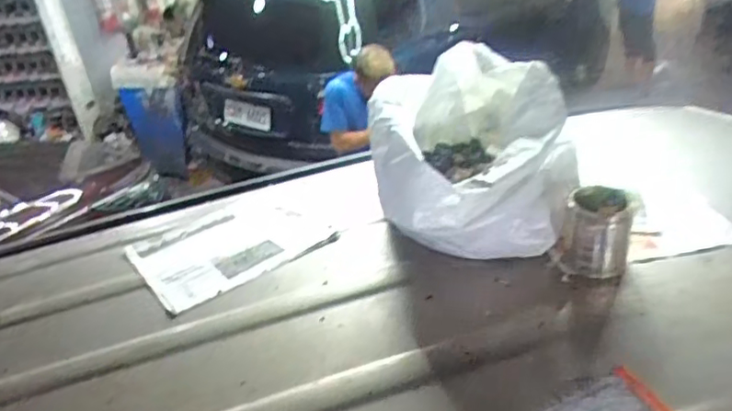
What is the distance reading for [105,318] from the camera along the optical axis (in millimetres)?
1023

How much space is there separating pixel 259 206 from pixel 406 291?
0.445 meters

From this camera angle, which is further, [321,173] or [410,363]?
[321,173]

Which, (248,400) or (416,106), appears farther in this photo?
(416,106)

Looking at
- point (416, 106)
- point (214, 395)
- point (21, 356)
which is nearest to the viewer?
point (214, 395)

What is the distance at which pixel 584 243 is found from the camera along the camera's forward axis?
958 millimetres

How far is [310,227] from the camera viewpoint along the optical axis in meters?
1.176

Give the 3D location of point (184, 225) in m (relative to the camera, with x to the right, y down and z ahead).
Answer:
(-0.377, 0.042, 1.287)

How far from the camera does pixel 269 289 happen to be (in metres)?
1.016

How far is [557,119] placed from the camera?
103.2cm

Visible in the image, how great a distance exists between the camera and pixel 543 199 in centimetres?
100.3

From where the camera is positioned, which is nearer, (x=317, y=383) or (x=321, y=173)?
(x=317, y=383)

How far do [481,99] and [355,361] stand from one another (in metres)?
0.557

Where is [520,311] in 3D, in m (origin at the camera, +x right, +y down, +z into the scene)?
(0.229, 0.158, 0.927)

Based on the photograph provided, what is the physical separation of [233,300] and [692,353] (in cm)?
66.8

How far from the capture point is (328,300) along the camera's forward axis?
991 millimetres

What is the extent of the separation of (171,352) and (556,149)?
2.302 ft

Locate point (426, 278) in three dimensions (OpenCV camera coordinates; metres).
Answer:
(0.096, 0.116, 0.988)

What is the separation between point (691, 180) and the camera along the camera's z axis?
155.0 centimetres

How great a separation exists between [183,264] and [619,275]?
740mm

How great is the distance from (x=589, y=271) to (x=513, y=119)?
29.3 centimetres

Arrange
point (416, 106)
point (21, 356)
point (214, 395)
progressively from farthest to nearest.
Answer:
1. point (416, 106)
2. point (21, 356)
3. point (214, 395)

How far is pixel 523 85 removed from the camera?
106.5cm
